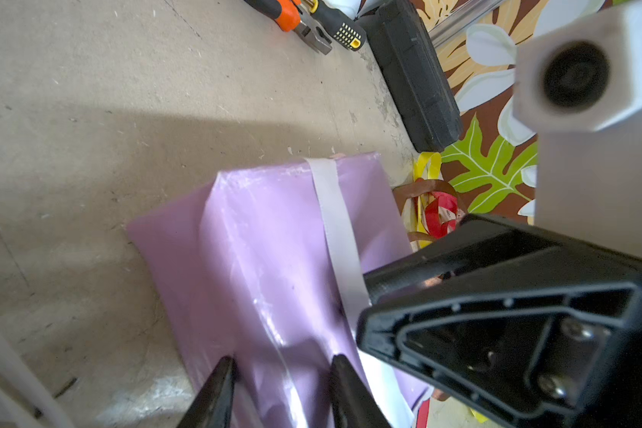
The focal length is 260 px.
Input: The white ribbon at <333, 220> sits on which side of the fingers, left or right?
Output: Right, I think.
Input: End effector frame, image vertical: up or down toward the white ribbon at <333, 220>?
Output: Move the hand up.
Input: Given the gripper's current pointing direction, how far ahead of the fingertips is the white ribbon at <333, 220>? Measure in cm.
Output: It's 3.7 centimeters.
